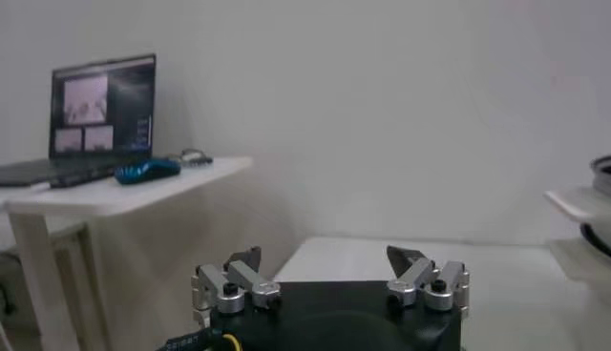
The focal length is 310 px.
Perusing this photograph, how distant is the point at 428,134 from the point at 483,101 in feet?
0.382

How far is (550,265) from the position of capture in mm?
548

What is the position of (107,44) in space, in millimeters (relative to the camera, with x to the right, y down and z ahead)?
(-555, -370, 857)

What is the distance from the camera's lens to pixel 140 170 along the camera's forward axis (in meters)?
0.459

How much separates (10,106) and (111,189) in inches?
37.89

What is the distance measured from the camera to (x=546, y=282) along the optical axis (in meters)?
0.502

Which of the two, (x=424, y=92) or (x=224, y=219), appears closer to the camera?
(x=424, y=92)

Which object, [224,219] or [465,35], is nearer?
[465,35]

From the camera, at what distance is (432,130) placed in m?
0.637

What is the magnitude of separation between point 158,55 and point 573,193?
888 mm

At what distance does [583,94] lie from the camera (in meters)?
0.545

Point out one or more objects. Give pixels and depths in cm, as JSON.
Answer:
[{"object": "laptop", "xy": [95, 119], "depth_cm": 80.6}]

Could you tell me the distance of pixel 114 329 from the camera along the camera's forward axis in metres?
1.134

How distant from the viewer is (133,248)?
1002mm

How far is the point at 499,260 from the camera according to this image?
0.581m

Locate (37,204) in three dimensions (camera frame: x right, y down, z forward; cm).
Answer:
(-35.6, 3.4, 40.8)

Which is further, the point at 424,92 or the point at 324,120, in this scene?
the point at 324,120

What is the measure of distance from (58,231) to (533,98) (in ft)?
4.411
